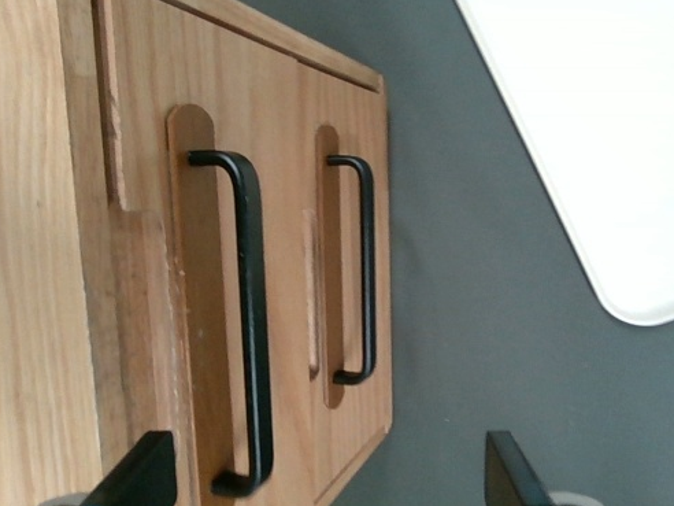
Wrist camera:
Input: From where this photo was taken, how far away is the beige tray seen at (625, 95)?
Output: The camera is 405 millimetres from the beige tray seen at (625, 95).
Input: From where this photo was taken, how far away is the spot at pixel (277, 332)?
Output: The camera is 329 millimetres from the spot at pixel (277, 332).
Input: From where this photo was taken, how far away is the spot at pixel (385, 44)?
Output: The camera is 490 millimetres from the spot at pixel (385, 44).
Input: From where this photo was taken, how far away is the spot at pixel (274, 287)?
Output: The camera is 325 millimetres from the spot at pixel (274, 287).
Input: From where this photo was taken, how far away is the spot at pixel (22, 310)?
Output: The camera is 222 millimetres from the spot at pixel (22, 310).
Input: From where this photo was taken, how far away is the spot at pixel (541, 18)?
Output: The camera is 424 millimetres from the spot at pixel (541, 18).
